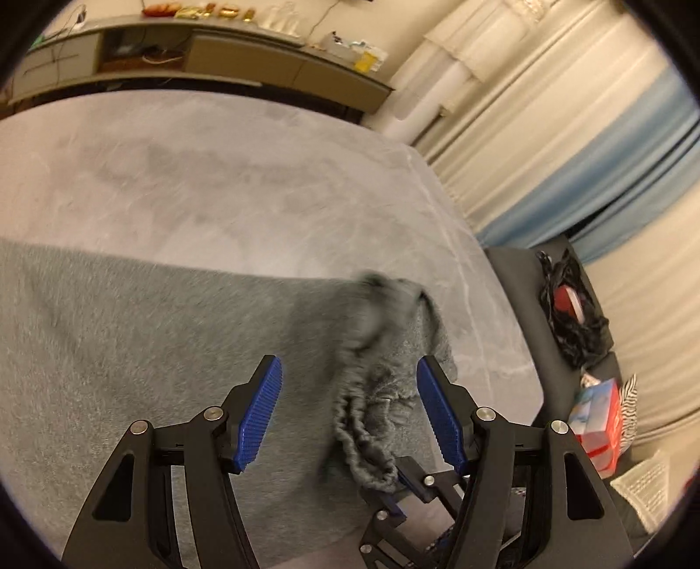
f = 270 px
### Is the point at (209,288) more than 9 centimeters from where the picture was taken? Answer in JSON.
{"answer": true}

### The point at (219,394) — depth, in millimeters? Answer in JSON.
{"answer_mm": 176}

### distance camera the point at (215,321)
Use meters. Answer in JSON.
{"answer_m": 0.202}

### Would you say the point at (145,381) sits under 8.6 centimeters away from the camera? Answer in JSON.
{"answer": false}

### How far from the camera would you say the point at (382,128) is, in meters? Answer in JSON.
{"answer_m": 1.594}

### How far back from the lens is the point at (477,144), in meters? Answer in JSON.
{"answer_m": 1.430}

